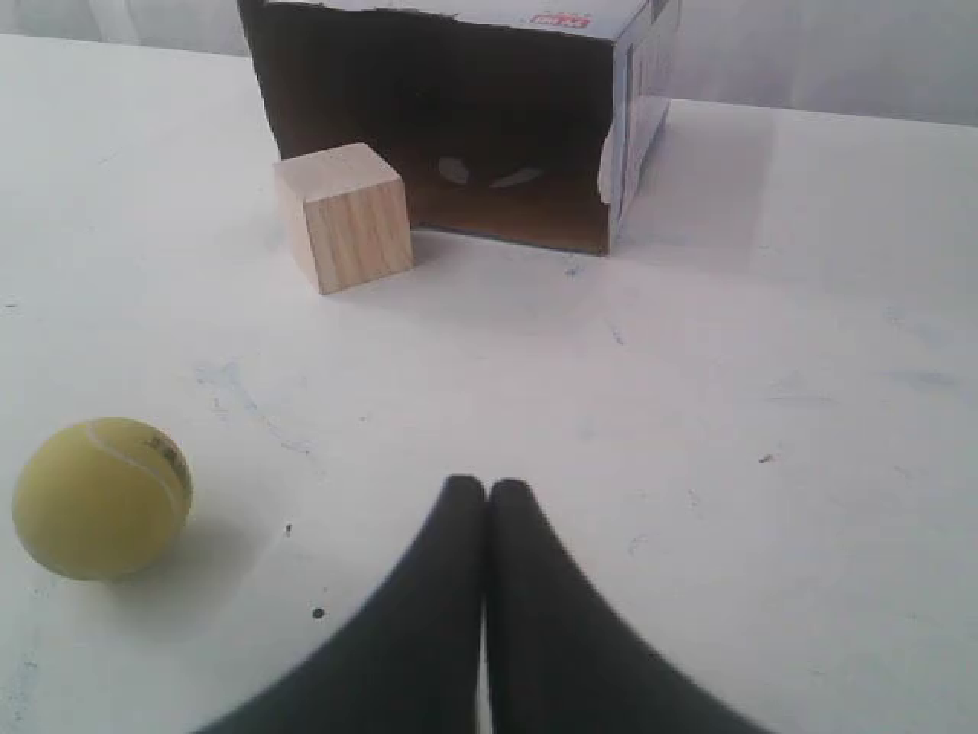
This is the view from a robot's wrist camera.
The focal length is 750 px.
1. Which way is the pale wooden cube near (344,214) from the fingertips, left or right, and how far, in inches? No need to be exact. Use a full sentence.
Measured left/right from the fingertips, the pale wooden cube near (344,214) sits 3 in to the left.
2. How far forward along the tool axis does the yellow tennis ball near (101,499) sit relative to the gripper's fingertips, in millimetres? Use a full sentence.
The remaining forward travel before the fingers are even with the yellow tennis ball near (101,499) is 124 mm.
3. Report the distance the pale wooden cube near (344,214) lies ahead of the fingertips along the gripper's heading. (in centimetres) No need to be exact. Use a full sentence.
The approach-axis offset between the TCP and the pale wooden cube near (344,214) is 32 cm.
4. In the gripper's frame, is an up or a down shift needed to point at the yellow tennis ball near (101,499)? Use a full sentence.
To aim directly at the yellow tennis ball near (101,499), the end effector must shift, in its own frame, down.
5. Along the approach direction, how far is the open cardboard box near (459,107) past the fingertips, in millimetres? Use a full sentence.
The forward offset of the open cardboard box near (459,107) from the gripper's fingertips along the approach axis is 363 mm.
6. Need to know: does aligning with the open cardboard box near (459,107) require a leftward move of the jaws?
yes
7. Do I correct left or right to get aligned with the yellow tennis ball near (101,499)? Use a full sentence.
The yellow tennis ball near (101,499) lies to the gripper's left.
